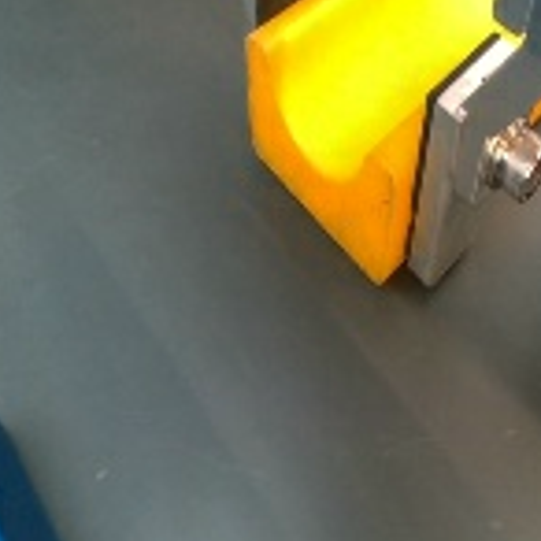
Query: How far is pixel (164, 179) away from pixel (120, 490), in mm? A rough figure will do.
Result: My estimate is 64 mm.
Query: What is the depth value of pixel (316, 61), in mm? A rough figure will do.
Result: 145 mm or so.
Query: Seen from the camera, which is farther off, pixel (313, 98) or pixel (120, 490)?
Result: I'd go with pixel (313, 98).
